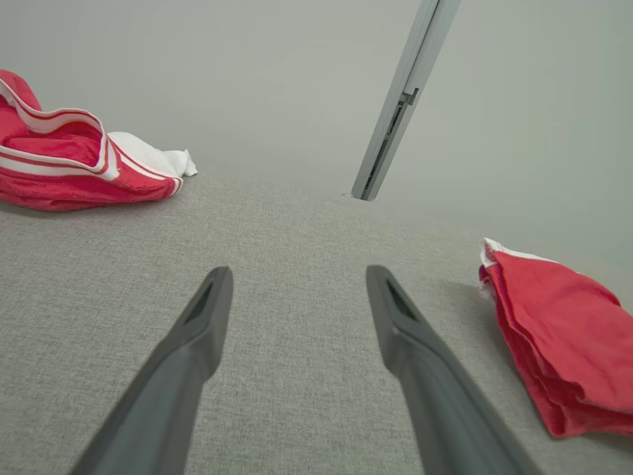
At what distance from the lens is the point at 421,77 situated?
710 mm

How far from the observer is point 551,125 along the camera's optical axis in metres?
0.777

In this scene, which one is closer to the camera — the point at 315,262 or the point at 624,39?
the point at 315,262

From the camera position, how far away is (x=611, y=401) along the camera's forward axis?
198 millimetres

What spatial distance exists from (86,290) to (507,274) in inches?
11.93

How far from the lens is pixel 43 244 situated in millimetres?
229

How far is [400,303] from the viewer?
0.090m

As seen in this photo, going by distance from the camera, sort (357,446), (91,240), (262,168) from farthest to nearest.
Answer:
1. (262,168)
2. (91,240)
3. (357,446)

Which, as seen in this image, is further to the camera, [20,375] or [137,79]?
[137,79]

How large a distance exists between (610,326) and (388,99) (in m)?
0.593

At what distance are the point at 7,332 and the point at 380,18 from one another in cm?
72.6

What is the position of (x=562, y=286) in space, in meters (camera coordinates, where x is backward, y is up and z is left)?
(-0.281, -0.041, -0.205)

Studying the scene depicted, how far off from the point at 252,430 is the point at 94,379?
85 mm

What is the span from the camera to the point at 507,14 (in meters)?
0.657

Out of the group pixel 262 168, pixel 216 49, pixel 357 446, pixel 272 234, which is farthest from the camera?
pixel 262 168

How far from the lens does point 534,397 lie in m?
0.225

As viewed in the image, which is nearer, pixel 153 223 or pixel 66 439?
pixel 66 439

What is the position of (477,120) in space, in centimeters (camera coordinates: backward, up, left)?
(-76.2, 25.9, -35.4)

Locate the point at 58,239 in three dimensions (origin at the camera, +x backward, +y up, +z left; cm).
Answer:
(-23.6, -0.1, 18.7)

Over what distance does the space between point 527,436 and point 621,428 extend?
0.059 meters

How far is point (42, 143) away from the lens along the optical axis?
24.7 centimetres

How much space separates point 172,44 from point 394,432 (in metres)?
0.738

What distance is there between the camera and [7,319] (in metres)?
0.176
